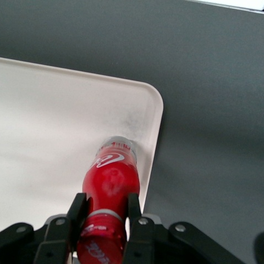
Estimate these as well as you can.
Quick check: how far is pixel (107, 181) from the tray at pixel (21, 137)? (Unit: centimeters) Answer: 22.1 cm
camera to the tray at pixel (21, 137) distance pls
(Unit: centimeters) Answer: 31.0 cm
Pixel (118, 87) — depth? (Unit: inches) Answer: 12.3 in
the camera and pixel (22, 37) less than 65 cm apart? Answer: Yes
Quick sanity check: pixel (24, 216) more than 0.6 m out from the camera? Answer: No
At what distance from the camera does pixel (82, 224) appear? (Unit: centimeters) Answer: 12.6 cm
